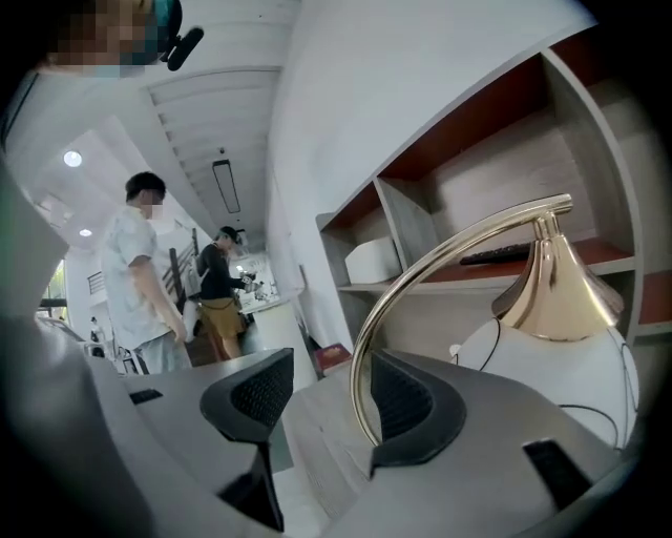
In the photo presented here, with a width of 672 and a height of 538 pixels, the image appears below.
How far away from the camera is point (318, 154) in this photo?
0.674m

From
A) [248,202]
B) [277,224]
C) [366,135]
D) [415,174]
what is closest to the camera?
[415,174]

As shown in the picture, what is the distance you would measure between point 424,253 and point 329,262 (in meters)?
0.335

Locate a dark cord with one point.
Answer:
(587, 408)

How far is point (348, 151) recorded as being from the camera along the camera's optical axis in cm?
49.7

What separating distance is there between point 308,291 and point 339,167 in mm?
1111

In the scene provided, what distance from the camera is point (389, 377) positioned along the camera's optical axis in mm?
78

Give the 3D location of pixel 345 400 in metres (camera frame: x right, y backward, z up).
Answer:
(0.034, -0.414, -0.414)

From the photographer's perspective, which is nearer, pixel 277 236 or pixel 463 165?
pixel 463 165

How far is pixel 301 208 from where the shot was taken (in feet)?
3.480

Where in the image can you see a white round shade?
[546,358]

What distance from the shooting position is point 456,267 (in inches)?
10.35

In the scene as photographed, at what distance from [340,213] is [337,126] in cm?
40.3

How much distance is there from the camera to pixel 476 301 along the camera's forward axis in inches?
10.56

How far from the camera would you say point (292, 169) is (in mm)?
1042

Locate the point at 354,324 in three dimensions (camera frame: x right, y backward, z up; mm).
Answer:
(71, -566, -204)

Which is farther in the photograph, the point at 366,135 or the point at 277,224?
the point at 277,224

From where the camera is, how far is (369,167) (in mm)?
442

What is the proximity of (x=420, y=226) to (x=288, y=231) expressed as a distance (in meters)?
1.439
